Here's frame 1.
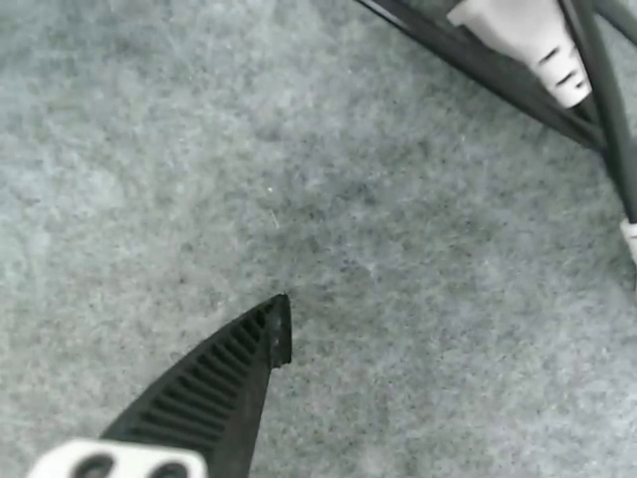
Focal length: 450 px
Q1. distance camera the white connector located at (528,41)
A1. 10.7 cm

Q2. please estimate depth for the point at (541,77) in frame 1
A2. 11.2 cm

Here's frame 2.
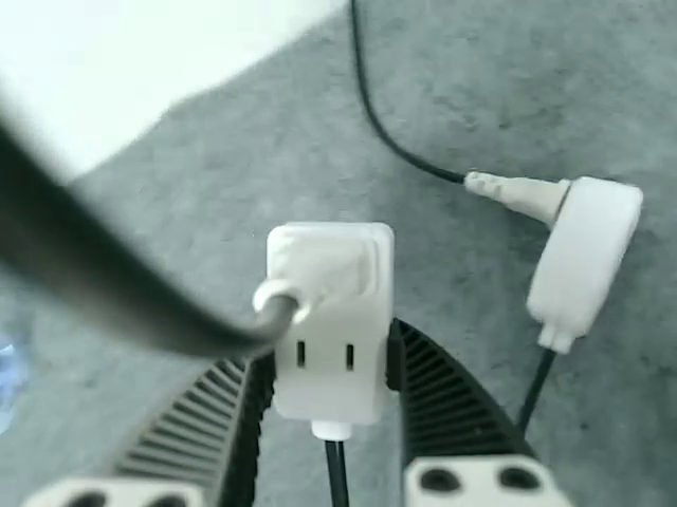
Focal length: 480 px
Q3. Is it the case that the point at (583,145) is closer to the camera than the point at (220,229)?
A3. Yes

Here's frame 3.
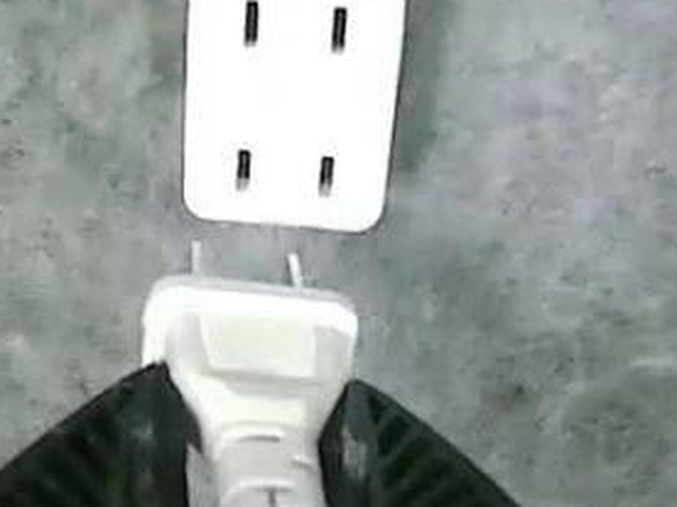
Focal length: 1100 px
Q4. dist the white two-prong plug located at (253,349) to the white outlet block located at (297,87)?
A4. 4.1 cm

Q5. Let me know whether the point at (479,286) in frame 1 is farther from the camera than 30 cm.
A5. No

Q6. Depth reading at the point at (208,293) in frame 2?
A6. 24.2 cm

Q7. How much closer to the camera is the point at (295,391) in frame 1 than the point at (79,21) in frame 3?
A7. 3.9 cm

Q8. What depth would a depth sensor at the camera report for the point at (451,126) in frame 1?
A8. 11.9 cm

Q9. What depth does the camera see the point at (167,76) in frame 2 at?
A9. 29.2 cm

